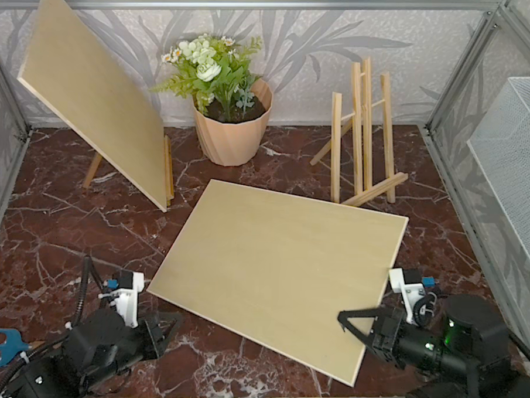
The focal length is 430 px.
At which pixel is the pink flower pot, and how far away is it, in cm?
(223, 143), 104.0 cm
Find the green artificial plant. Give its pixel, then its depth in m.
(219, 72), 0.933 m
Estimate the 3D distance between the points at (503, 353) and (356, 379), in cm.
20.2
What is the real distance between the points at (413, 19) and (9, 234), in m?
1.08
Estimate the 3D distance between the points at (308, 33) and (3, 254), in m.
0.89
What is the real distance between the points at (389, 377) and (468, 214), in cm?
50.5
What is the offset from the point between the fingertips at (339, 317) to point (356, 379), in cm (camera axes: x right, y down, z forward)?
0.8, 7.2, -5.8
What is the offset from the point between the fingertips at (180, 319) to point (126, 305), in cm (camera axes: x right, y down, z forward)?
-8.5, -4.3, -5.8
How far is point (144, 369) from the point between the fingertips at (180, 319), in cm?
14.3
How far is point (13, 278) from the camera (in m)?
0.94
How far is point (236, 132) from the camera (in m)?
1.00
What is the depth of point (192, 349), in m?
0.85
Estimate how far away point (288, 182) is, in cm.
111.1
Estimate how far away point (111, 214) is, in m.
1.05
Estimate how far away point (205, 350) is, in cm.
84.6
